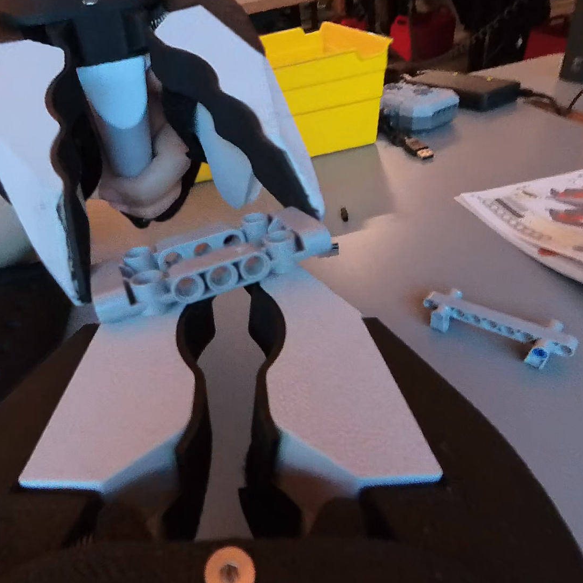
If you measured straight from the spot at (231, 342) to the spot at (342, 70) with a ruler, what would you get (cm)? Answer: Approx. 30.4 centimetres
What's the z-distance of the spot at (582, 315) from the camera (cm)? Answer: Approx. 25.9 centimetres
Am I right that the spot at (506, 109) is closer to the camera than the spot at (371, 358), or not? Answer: No
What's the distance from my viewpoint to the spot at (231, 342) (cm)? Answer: Approx. 26.3 centimetres
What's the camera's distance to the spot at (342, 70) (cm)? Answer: Approx. 41.9 centimetres
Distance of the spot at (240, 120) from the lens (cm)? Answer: Approx. 12.7 centimetres
